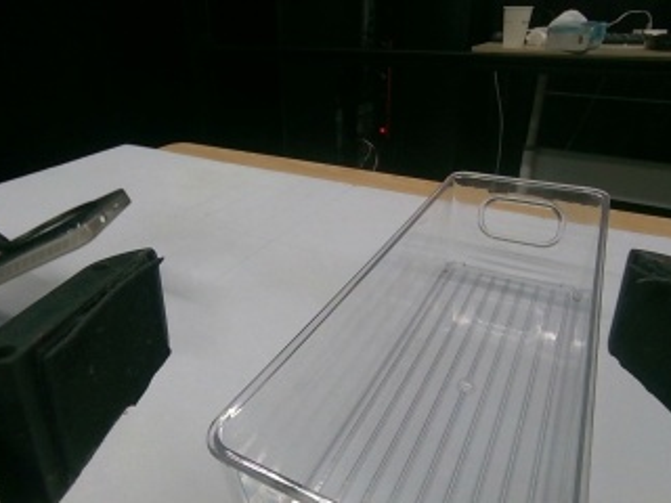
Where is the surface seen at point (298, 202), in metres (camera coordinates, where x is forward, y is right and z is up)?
(0.474, -0.038, 0.051)

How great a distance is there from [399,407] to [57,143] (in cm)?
134.0

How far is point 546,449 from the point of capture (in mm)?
204

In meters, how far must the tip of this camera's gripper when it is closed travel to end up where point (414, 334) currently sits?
0.17

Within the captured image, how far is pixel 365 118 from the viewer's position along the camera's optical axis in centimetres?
208.7

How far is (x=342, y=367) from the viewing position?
0.704ft

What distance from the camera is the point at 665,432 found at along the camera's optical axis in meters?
0.21

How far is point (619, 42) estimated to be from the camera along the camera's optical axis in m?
1.23

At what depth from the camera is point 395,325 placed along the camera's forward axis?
267 mm

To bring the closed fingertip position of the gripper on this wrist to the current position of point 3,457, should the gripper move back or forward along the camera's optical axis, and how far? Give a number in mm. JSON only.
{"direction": "back", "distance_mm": 54}

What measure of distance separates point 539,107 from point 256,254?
1464 millimetres

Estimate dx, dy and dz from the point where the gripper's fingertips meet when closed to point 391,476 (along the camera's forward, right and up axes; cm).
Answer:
(8.4, 1.2, -8.9)

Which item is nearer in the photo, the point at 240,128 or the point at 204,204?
the point at 204,204

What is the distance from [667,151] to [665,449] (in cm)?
159.8

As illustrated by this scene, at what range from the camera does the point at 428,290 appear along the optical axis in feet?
1.04

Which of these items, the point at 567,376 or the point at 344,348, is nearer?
the point at 344,348

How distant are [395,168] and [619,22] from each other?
3.335ft

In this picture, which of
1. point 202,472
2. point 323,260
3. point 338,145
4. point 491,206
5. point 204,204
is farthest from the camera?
point 338,145

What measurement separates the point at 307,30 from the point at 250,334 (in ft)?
4.84

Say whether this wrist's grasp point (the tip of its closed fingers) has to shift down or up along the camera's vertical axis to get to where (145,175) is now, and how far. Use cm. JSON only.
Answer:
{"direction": "up", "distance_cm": 10.2}

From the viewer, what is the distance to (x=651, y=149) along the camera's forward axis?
4.791 feet

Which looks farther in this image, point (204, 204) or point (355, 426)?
point (204, 204)

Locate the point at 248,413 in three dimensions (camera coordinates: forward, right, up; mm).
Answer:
(155, -29, -55)

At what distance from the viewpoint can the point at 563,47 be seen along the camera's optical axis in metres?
1.09

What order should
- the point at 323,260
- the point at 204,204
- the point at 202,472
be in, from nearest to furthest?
the point at 202,472 → the point at 323,260 → the point at 204,204

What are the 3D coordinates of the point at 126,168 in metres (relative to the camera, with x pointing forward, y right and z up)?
(0.585, -0.266, 0.106)

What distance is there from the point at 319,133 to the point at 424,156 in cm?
47.4
